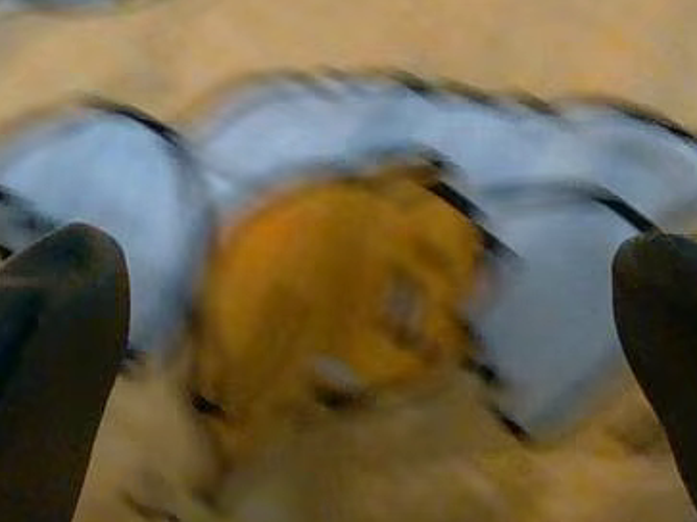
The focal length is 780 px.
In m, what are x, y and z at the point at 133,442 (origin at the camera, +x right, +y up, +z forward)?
(-0.090, -0.075, 0.331)

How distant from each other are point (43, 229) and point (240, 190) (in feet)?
0.265

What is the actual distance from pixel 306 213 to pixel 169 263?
0.058 meters

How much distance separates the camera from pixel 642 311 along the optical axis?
101 millimetres

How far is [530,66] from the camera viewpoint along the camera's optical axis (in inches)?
13.54

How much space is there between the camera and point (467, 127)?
327 millimetres

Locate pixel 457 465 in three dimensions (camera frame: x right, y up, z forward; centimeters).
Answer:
(4.8, -9.0, 35.9)

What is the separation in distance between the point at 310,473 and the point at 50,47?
0.222 m

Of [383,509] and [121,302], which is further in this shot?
[383,509]

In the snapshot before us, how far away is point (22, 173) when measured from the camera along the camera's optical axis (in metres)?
0.314

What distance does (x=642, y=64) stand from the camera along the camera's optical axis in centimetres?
34.7

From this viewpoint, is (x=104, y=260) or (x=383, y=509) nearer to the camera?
(x=104, y=260)

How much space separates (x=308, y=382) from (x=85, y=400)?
0.244 m

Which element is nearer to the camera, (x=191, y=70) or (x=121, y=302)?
(x=121, y=302)

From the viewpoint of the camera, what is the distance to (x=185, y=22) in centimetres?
35.8

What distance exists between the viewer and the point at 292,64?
0.342m

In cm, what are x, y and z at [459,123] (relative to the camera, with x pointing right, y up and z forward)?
(4.6, 5.8, 32.7)

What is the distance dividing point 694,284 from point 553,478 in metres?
0.289

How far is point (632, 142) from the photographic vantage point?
326mm

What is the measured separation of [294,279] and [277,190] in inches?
1.43

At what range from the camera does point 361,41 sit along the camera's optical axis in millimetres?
352
